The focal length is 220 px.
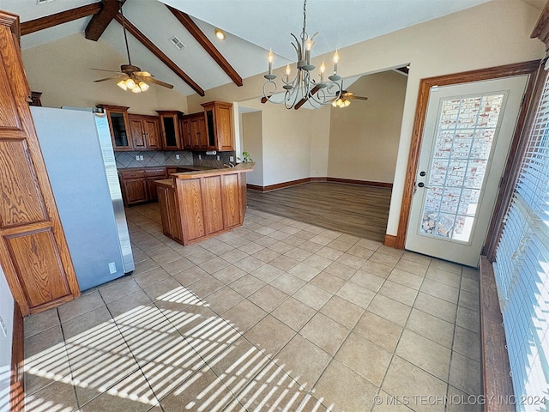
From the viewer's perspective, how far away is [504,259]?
193cm

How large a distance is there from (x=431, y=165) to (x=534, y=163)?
3.28 feet

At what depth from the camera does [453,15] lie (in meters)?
2.26

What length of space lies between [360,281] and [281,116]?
229 inches

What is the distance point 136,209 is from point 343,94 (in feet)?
17.3

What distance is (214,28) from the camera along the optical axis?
3.79m

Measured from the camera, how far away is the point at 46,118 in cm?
181

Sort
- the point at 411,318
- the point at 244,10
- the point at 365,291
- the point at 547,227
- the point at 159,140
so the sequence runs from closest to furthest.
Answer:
1. the point at 547,227
2. the point at 411,318
3. the point at 365,291
4. the point at 244,10
5. the point at 159,140

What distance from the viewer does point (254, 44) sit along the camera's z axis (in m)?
3.62

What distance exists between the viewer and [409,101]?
2721 millimetres

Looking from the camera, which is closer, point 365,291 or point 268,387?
point 268,387

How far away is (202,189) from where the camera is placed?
3330 mm

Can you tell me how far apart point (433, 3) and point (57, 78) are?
21.7 feet

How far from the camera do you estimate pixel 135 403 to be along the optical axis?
1270 mm

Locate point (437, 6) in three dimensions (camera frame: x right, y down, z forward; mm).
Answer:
(1624, -1992, 2209)

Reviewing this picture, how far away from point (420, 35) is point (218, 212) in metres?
3.45

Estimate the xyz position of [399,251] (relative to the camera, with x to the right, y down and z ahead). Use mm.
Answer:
(1713, 630, 3035)

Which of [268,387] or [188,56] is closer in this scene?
[268,387]

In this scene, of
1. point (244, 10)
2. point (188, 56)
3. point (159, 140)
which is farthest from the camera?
point (159, 140)

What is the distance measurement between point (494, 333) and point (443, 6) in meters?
2.94

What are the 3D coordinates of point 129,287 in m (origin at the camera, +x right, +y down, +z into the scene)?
(-1.52, 0.85, 2.32)

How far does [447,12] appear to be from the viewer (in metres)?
2.27

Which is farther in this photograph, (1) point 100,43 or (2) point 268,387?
(1) point 100,43
